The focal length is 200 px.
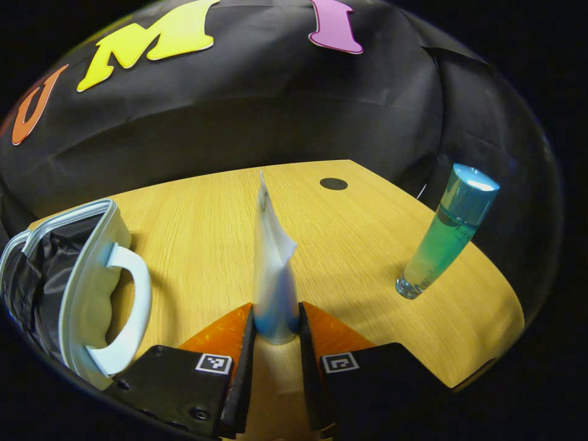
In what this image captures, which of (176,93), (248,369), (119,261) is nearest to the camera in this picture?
(248,369)

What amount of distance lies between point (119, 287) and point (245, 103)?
434 millimetres

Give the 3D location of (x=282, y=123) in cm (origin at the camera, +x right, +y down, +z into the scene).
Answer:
(-2.4, -25.3, 39.9)

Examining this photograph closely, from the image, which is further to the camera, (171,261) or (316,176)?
(316,176)

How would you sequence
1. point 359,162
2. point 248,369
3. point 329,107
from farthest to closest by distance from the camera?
point 359,162 > point 329,107 > point 248,369

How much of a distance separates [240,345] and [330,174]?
1.298ft

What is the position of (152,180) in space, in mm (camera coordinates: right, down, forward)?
(-330, -110, 363)

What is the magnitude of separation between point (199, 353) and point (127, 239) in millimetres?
220

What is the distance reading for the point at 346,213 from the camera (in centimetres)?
29.1

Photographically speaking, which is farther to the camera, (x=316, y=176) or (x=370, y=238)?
(x=316, y=176)

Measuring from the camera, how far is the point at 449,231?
0.354 ft

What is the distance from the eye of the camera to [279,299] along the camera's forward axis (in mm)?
93

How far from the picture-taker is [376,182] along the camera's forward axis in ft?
1.290

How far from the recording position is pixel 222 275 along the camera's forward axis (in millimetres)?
187

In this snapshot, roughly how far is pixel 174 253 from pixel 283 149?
0.364 metres

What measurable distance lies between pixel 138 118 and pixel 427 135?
2.710ft

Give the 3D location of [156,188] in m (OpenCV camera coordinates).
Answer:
(-0.303, -0.084, 0.353)

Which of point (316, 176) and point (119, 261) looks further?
point (316, 176)

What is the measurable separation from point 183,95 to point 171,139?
0.115 metres

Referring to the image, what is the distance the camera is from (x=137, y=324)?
0.081 m

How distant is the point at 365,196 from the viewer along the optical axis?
0.341 m

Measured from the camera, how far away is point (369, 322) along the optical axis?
14.6cm

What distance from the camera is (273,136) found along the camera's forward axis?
415mm
